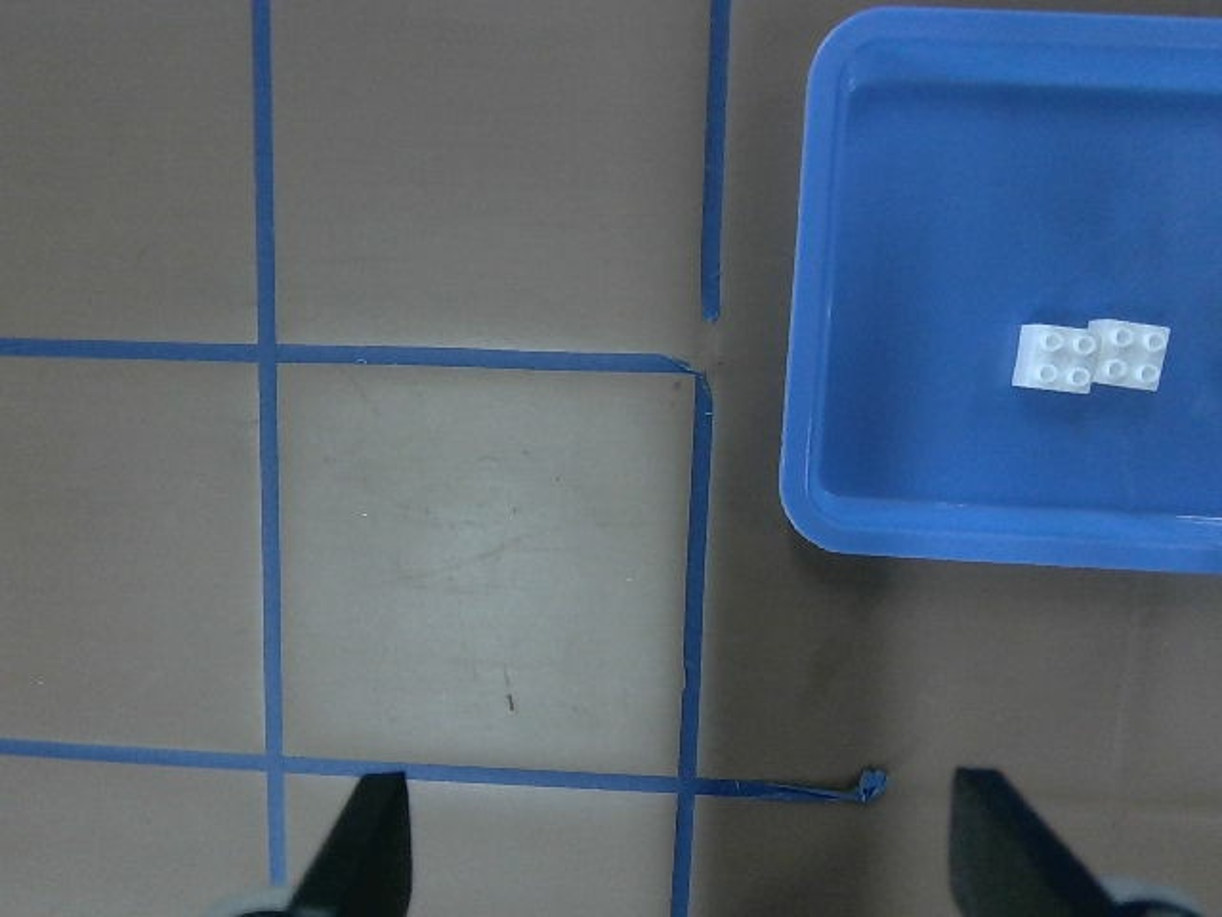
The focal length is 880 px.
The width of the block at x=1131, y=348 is 0.032 metres.
